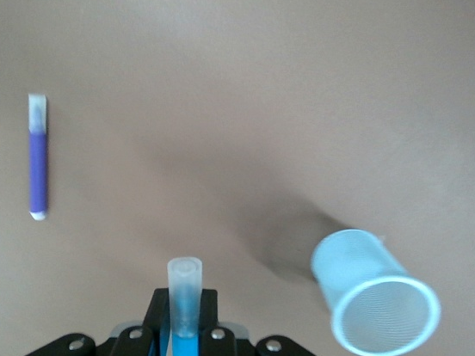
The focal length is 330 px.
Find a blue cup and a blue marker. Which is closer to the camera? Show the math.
Blue cup: at (367, 283), depth ≈ 28.5 cm
Blue marker: at (183, 296), depth ≈ 14.4 cm
Compare the depths: 14.4 < 28.5
Closer to the camera: blue marker
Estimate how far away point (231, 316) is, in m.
0.416
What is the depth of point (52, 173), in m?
0.361
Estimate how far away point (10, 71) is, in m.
0.326
